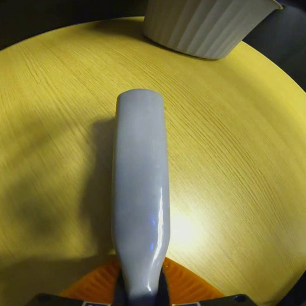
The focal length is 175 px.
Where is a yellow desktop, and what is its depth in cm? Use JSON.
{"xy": [11, 144], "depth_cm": 12.8}
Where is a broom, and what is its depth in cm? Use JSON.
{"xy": [140, 181], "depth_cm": 9.4}
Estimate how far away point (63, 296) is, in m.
0.071
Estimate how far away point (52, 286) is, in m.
0.113
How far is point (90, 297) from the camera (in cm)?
7.4
